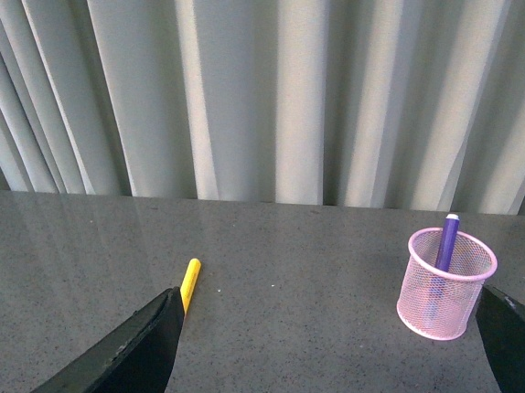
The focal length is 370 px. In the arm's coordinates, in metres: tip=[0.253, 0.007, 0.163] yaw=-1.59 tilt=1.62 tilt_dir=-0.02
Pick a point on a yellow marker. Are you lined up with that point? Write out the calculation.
Yellow marker: at (187, 285)
Where the gripper would land if lowered vertically: below the picture
Error right in the picture ≈ -0.132 m
Error up in the picture ≈ 0.289 m
Picture right, in the arm's axes = (cos(yaw), sin(yaw)) = (cos(-1.59), sin(-1.59)) = (-0.019, -1.000)
Picture up, in the arm's axes = (-sin(yaw), cos(yaw)) = (1.000, -0.019)
Move = error right · picture right + error up · picture up = -0.132 · (-0.019, -1.000) + 0.289 · (1.000, -0.019) = (0.292, 0.127) m
Goal = tip + move = (0.253, 0.007) + (0.292, 0.127) = (0.545, 0.134) m
Length of the move = √(0.292² + 0.127²) = 0.318 m
Lined up (within 0.02 m)? 0.318 ≥ 0.02, so no
